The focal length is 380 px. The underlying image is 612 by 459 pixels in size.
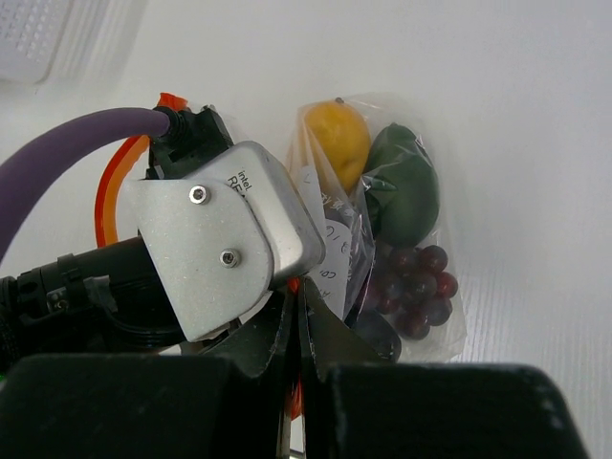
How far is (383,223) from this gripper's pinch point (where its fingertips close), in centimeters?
13.9

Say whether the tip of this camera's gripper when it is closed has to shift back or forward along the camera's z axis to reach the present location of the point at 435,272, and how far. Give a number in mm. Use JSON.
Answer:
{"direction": "forward", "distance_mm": 125}

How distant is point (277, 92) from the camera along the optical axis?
1.168 ft

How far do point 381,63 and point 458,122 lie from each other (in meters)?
0.089

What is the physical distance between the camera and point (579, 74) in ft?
1.018

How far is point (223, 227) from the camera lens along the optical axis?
114mm

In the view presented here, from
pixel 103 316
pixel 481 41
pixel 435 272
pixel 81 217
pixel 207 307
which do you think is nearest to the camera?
pixel 207 307

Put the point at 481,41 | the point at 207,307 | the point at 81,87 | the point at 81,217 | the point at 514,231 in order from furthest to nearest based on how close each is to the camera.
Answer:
the point at 81,87, the point at 81,217, the point at 481,41, the point at 514,231, the point at 207,307

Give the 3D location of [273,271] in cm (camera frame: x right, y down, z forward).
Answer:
(-1.0, 1.2, 11.6)

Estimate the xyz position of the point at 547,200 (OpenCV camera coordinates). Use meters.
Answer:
(0.195, -0.026, 0.300)

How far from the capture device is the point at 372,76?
13.45 inches

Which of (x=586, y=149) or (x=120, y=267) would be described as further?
(x=586, y=149)

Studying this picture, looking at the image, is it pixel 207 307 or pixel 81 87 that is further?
pixel 81 87

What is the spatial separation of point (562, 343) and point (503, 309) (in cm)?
4.8

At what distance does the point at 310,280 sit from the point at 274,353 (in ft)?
0.204

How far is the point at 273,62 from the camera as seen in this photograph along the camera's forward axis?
1.186 ft

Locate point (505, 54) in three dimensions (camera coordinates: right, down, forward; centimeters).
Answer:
(17.4, -15.6, 32.3)

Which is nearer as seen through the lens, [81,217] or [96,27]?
[81,217]

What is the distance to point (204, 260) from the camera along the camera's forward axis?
116 mm

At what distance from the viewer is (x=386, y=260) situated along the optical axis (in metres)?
0.275

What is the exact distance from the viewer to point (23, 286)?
0.479 ft

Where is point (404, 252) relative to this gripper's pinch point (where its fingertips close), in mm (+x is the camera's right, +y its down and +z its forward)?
(75, -5, 125)

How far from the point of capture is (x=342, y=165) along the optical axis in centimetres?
26.7

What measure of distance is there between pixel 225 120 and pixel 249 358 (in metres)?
0.318

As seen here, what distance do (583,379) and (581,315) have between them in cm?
4.7

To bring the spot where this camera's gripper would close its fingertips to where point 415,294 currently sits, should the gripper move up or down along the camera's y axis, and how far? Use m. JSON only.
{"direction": "down", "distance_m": 0.024}

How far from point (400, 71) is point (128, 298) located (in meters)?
0.299
